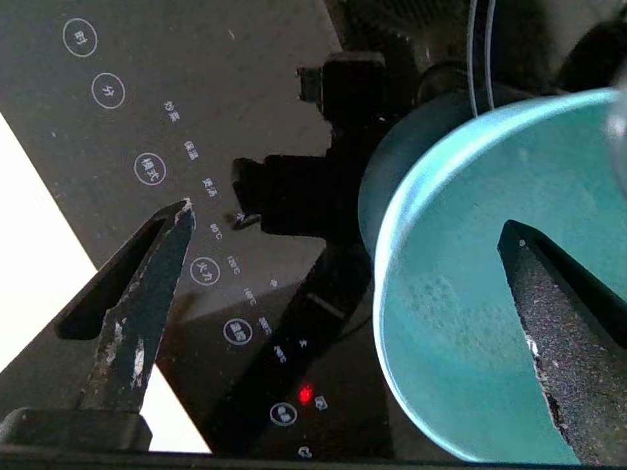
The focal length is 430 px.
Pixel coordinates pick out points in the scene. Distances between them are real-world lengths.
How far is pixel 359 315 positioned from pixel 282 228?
51 mm

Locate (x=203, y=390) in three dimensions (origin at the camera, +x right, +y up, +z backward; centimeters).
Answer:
(-5.2, -7.4, -19.8)

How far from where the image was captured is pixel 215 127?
15.7cm

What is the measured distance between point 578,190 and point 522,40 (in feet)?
0.19

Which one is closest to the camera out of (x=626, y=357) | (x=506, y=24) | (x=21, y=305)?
(x=626, y=357)

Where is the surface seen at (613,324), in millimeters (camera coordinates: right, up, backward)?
(56, -17, -80)

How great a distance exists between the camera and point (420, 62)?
0.15 m

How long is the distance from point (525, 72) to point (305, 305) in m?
0.12

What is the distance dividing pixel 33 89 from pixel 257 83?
0.08 metres

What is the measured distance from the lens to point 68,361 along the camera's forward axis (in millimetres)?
67

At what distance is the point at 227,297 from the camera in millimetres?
181

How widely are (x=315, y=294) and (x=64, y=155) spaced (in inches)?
4.50

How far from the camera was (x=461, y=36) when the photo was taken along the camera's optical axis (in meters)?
0.14

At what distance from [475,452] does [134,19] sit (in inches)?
7.14

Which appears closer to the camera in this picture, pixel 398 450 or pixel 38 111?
pixel 38 111

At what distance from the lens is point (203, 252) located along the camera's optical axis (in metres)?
0.17

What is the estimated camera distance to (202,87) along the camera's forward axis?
152 mm

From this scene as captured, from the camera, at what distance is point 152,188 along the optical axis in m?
0.17

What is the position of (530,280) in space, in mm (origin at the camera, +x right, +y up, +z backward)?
(52, -11, -102)

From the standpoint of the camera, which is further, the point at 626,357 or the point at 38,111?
the point at 38,111

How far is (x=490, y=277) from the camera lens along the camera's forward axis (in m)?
0.17

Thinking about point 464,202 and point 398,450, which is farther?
point 398,450

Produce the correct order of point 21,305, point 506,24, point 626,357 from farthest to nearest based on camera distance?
point 21,305
point 506,24
point 626,357
